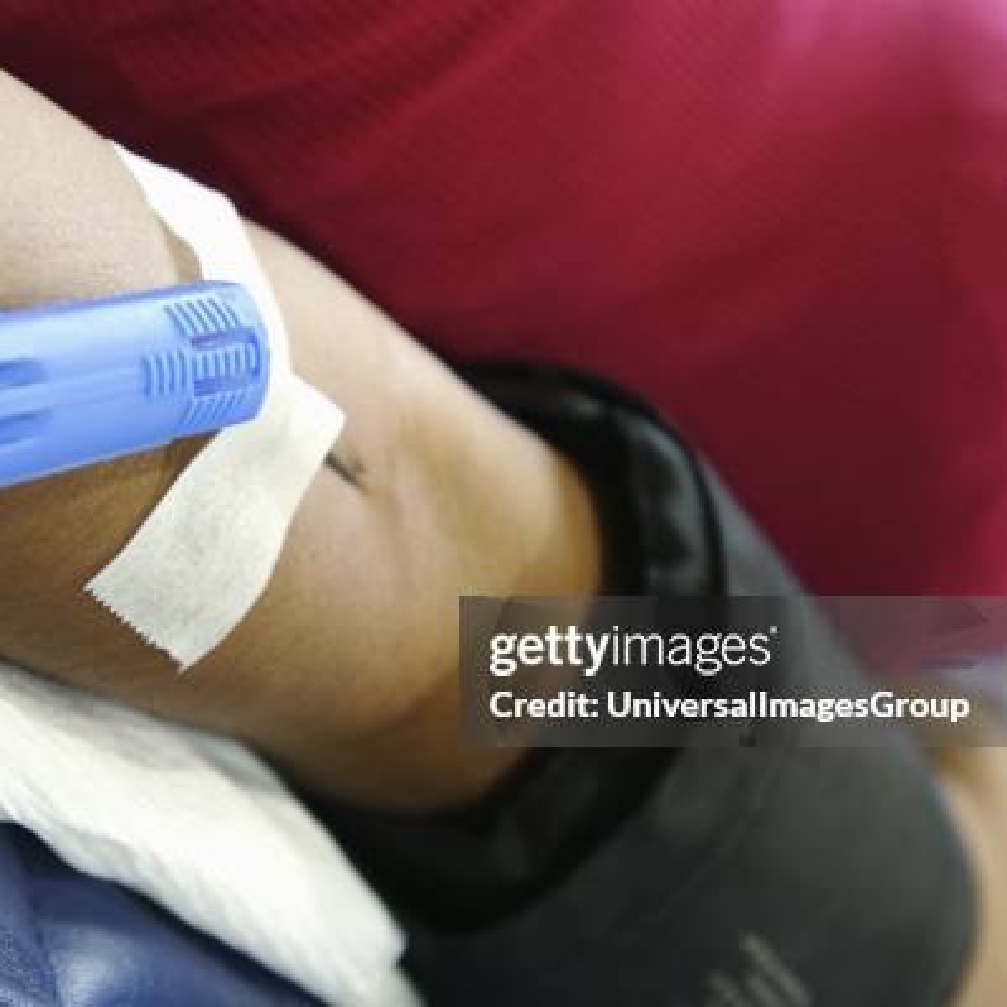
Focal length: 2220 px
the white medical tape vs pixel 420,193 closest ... white medical tape
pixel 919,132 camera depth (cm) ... 44
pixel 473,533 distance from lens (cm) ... 40
